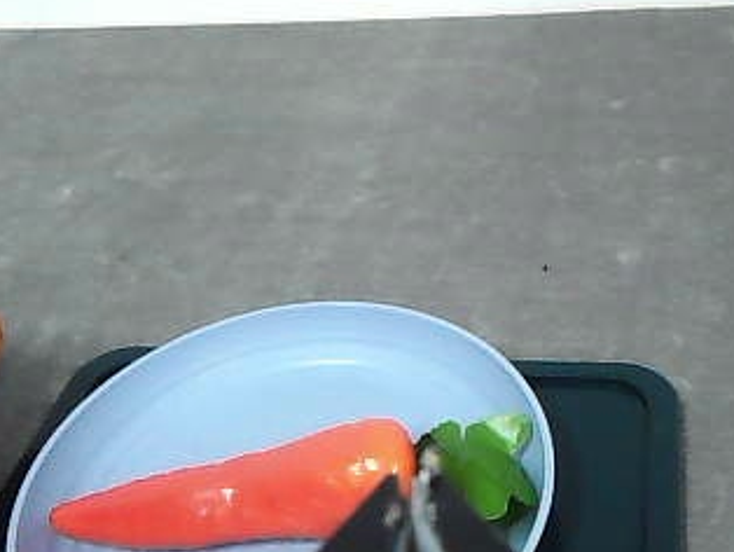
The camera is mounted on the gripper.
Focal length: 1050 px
Do you know how wide the carrot is? [centimetres] Round it. Number only.
3
How long would the carrot be if I held it up to a ruler? [centimetres] Round it. Number only.
12
The carrot or the plate: which one is nearer the camera?
carrot
